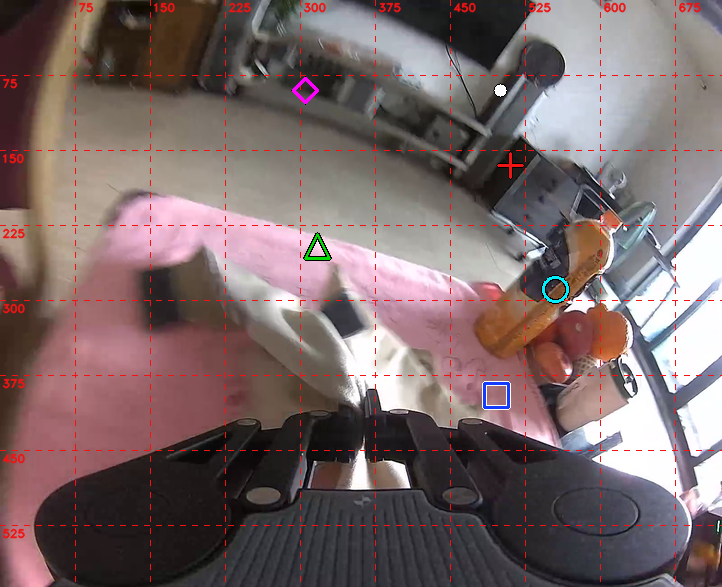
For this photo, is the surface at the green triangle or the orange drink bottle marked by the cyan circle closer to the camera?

the orange drink bottle marked by the cyan circle

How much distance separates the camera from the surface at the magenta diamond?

1.85 m

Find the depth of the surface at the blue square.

0.48 m

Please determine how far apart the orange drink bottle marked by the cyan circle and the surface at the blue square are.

0.18 m

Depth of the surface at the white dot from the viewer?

1.91 m

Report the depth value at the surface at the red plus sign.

2.17 m

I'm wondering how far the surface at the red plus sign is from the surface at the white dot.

0.60 m

